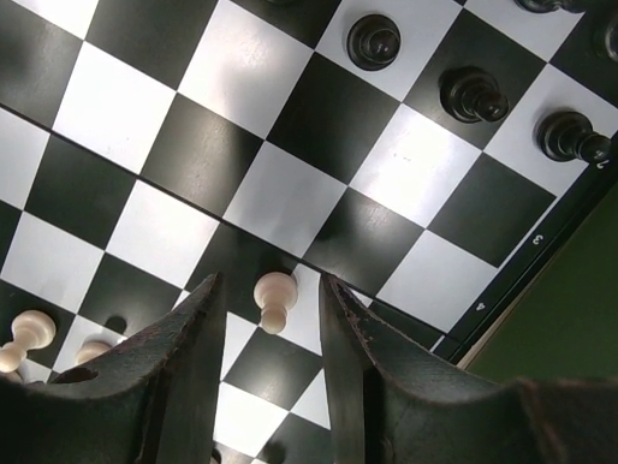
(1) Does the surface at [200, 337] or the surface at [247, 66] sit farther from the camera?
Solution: The surface at [247, 66]
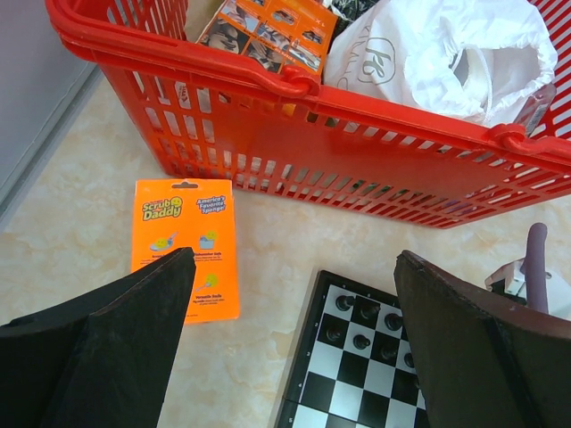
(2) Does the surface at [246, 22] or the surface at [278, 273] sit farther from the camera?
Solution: The surface at [278, 273]
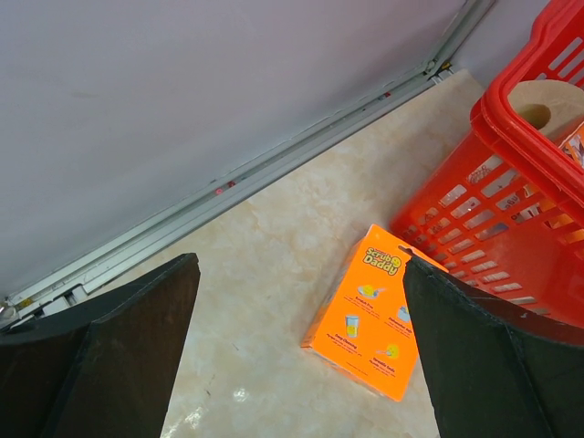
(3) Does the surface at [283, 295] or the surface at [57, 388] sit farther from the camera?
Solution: The surface at [283, 295]
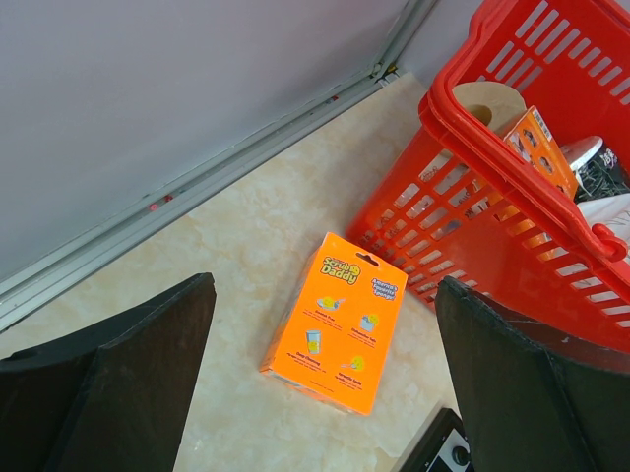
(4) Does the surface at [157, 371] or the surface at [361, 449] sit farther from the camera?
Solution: The surface at [361, 449]
